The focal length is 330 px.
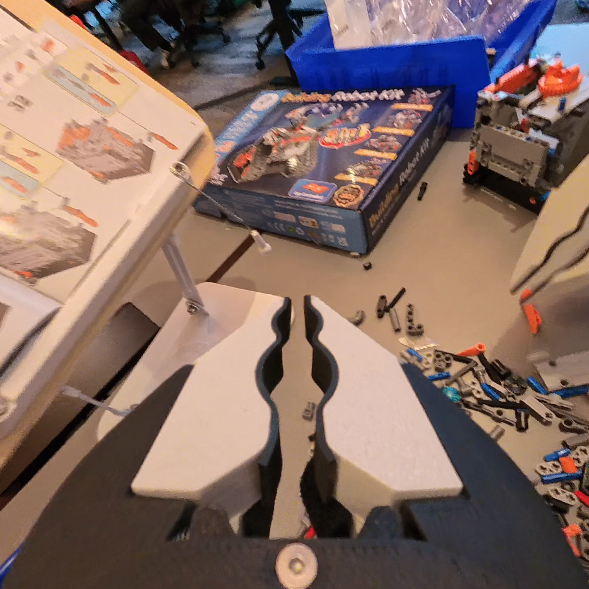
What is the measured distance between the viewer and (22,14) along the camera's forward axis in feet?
0.884

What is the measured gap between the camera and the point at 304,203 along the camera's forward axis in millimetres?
388

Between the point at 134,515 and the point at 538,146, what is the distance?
378 mm

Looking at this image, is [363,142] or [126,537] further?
[363,142]

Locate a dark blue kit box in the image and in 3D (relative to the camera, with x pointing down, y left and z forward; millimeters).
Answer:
(332, 165), at (-146, -44, 406)

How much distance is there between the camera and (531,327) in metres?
0.278

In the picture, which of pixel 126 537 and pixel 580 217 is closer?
pixel 126 537

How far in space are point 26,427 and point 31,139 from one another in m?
0.185

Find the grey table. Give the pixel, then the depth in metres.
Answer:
(440,247), 0.362 metres

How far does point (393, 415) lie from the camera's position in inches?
2.96

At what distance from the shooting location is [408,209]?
1.350ft

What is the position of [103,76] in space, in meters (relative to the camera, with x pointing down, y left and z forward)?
(-0.162, 0.144, 0.277)

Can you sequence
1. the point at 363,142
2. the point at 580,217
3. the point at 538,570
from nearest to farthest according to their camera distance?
1. the point at 538,570
2. the point at 580,217
3. the point at 363,142

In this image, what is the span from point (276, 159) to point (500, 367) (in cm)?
35.7

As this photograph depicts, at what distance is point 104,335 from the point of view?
45.7 cm

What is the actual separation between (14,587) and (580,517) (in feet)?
0.944

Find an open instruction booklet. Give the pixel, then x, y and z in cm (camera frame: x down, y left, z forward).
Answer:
(31,152), at (-9.0, 17.1, 23.3)

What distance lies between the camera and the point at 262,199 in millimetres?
431

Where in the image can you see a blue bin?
[388, 61]

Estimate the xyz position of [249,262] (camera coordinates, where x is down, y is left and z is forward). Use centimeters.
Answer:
(-3.9, 5.9, 44.9)

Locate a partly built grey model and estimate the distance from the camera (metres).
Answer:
[517, 152], 0.323 metres

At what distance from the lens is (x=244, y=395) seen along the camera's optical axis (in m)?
0.082
